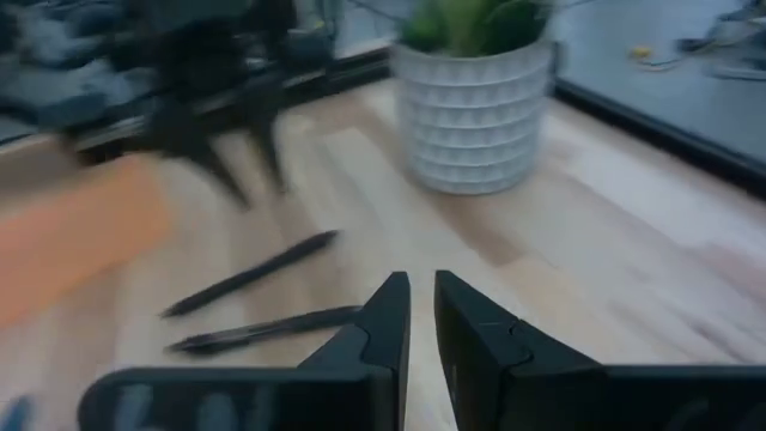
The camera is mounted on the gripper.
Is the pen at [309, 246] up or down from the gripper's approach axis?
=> down
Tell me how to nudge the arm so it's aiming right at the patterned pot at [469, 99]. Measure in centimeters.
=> 5.3 cm right, 3.5 cm up
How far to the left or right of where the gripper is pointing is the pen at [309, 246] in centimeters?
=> 7.3 cm left
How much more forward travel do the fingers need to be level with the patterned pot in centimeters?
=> 20.8 cm
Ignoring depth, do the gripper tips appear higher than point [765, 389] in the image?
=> yes
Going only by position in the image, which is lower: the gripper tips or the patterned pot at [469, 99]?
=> the gripper tips
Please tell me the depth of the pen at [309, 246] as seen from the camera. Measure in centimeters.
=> 32.3 cm
